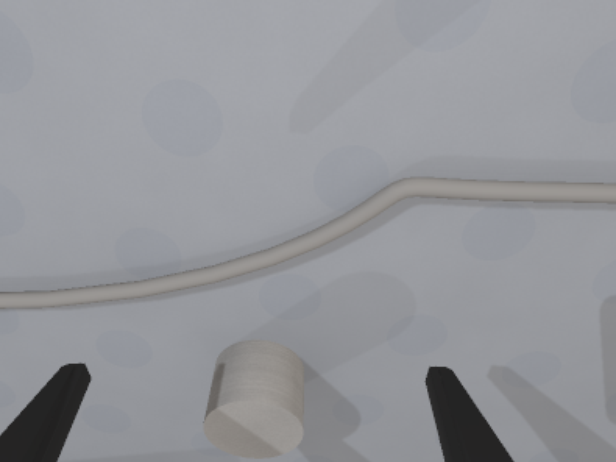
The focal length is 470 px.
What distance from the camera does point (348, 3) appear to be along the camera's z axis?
4.21 inches

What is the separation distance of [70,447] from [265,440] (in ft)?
0.367

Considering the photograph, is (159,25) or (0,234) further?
(0,234)

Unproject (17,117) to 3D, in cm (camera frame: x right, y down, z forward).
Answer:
(-7.7, -3.0, 12.2)

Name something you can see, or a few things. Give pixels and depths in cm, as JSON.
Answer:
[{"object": "cylinder", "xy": [256, 400], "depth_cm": 15.0}]

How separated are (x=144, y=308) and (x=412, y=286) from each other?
0.304ft

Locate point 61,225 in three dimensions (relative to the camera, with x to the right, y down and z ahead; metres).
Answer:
(-0.076, -0.002, 0.142)

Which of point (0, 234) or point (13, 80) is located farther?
point (0, 234)

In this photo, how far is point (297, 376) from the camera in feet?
0.549

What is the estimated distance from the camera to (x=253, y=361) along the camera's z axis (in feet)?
0.533

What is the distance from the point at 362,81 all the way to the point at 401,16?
17mm

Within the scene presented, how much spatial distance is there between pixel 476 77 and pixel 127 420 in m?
0.190

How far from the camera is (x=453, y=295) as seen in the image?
6.22 inches

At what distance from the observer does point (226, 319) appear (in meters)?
0.165

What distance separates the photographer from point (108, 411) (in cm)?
19.7

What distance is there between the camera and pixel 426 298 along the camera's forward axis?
15.9cm

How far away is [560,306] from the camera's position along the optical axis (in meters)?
0.161
